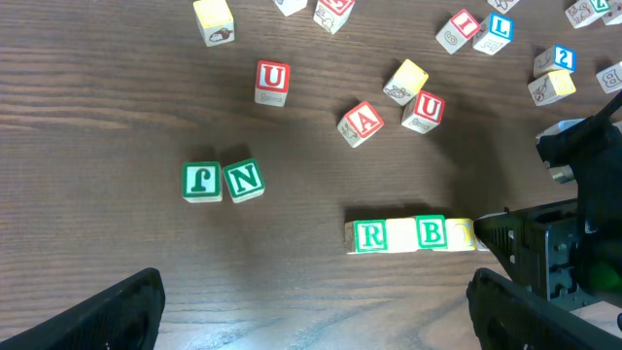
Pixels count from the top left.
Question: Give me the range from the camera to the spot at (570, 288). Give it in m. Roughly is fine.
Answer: Somewhere near 0.21 m.

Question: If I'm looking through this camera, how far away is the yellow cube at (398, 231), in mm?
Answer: 283 mm.

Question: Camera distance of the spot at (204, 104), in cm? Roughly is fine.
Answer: I'd estimate 31 cm.

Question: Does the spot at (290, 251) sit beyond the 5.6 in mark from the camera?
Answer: Yep

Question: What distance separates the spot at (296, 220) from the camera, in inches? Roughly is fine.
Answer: About 12 in from the camera.

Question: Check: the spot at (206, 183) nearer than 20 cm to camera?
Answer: Nope

